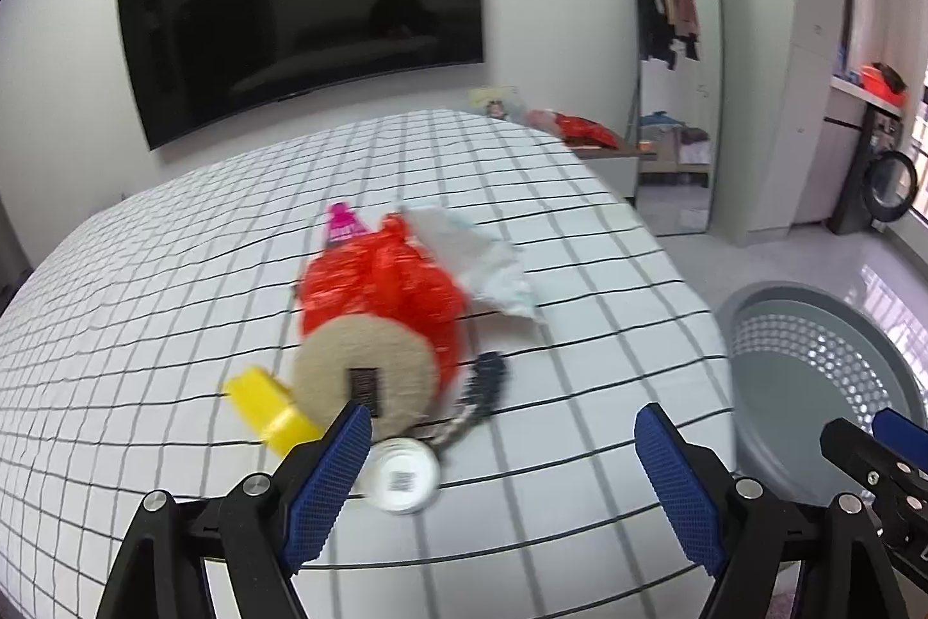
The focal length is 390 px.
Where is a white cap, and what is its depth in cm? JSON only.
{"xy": [401, 476], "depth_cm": 18.5}
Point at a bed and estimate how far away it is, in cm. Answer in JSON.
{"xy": [184, 322], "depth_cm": 27.2}
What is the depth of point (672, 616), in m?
0.124
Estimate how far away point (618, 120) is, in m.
1.526
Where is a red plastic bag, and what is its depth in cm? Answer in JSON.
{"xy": [382, 284], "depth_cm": 20.2}
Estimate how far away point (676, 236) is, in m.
1.642
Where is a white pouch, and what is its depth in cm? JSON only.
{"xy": [485, 264], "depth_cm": 22.0}
